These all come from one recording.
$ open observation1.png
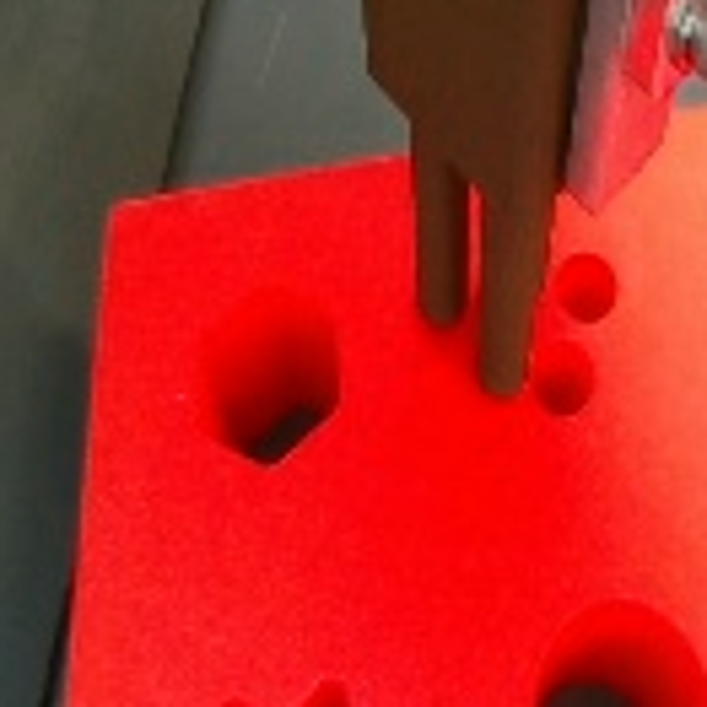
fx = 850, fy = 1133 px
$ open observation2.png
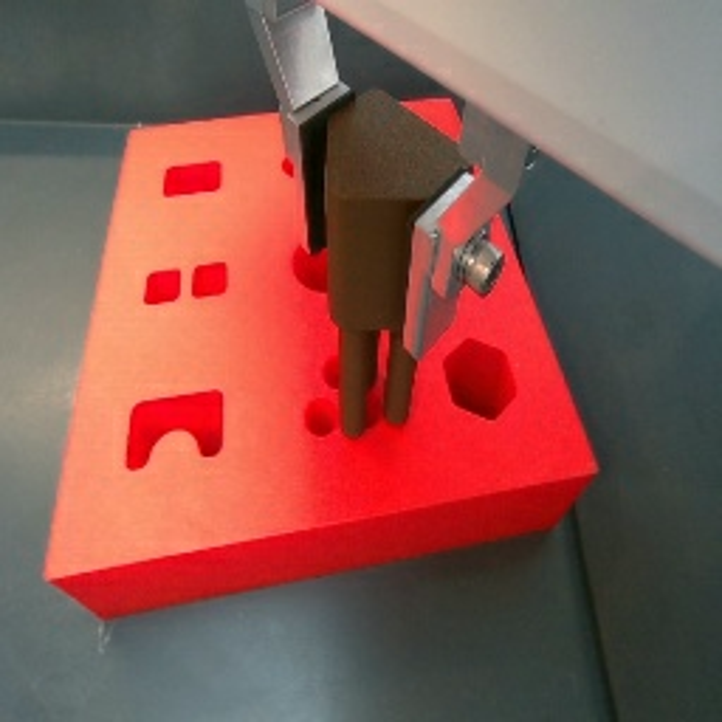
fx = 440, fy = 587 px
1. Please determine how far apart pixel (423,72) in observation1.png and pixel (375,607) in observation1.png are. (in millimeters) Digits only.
87
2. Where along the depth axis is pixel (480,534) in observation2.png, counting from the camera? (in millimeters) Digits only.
216
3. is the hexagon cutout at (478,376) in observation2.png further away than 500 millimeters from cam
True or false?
False
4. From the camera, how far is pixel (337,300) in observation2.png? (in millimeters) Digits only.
141
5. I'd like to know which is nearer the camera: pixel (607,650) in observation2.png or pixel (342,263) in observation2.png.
pixel (342,263) in observation2.png
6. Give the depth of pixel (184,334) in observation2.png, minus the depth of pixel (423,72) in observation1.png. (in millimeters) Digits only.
89
